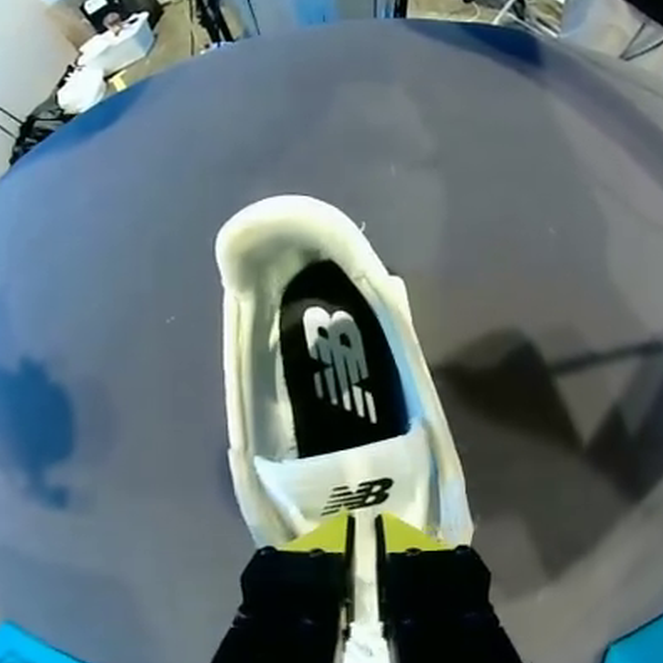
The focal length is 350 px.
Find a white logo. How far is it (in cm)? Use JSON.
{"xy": [334, 340], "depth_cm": 17.2}
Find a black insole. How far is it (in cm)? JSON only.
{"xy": [342, 377], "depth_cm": 17.2}
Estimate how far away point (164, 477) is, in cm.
21.0
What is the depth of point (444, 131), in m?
0.215
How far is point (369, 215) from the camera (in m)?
0.213
